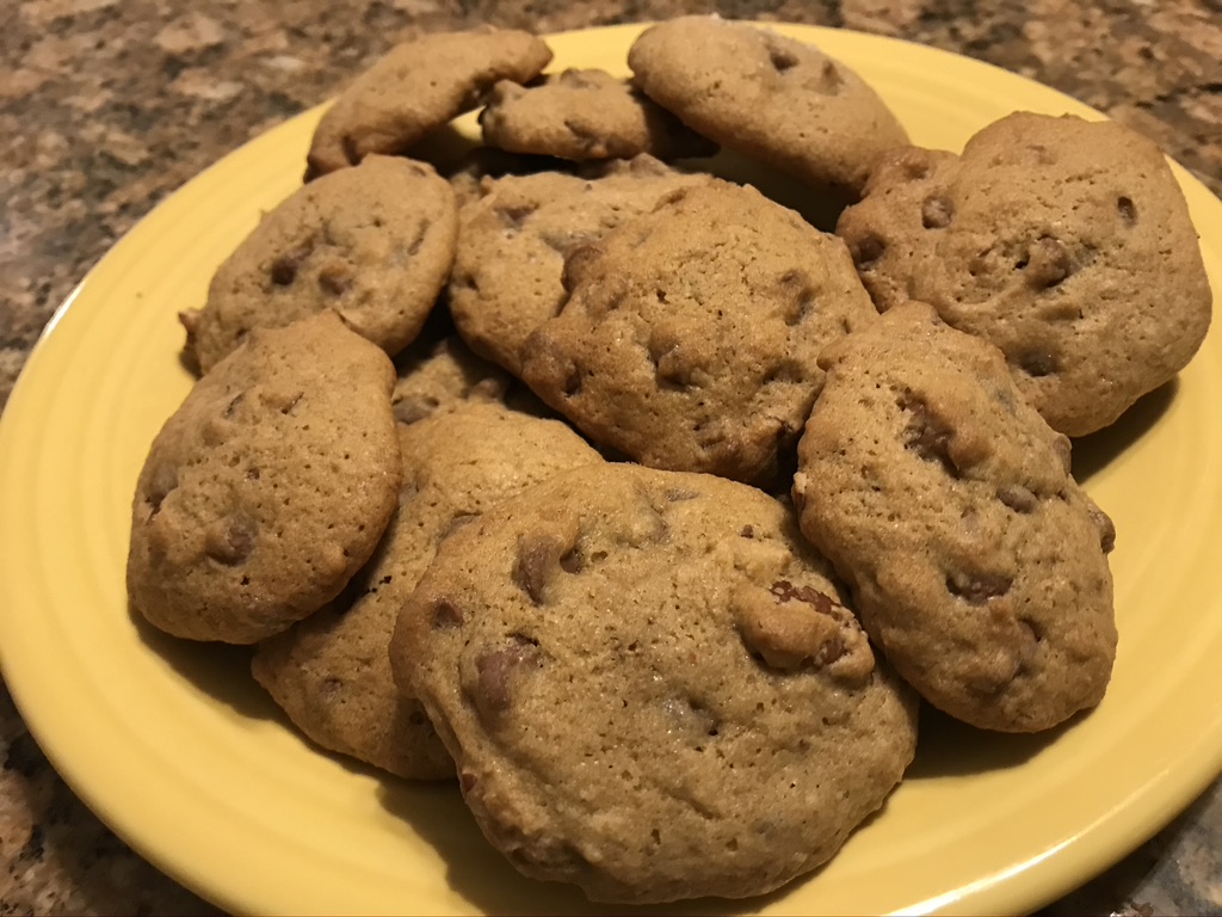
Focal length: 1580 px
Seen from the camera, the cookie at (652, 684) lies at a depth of twenty-three centimetres.
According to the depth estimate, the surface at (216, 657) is twenty-seven centimetres from the camera.
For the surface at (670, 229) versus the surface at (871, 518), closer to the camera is the surface at (871, 518).
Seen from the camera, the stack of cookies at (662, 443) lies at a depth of twenty-six centimetres.
